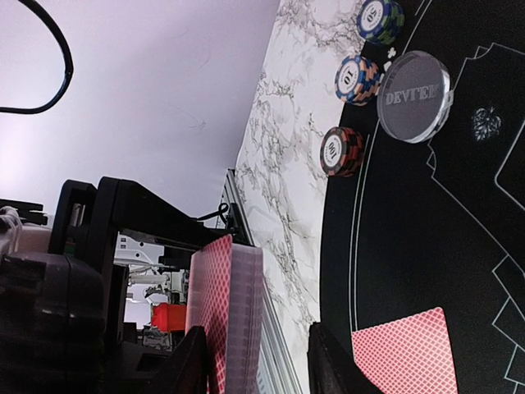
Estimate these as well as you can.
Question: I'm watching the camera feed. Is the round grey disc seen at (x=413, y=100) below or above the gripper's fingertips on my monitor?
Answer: Above.

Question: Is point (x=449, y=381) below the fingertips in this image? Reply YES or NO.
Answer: YES.

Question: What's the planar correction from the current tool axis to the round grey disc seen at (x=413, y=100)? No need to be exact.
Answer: 0.10 m to the right and 0.07 m up.

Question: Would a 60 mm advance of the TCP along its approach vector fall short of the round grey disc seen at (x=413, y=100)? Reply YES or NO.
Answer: YES.

